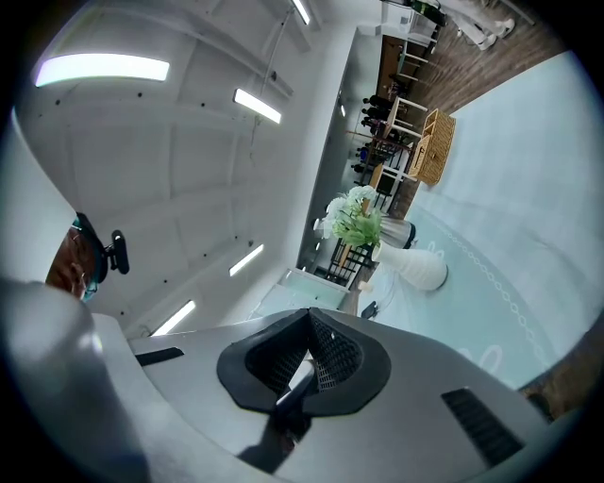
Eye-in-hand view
> Compute the depth of the point at <216, 147> in camera coordinates. [m]
~2.17 metres
> What's the distance from my viewpoint to the point at <214, 164> in m?
~2.33 metres
> How far off is the point at <250, 174> from whoever took this picture in m?
~3.31 metres
> Estimate the true distance between the point at <240, 126> and the point at <329, 121>. [m]
~2.17 metres
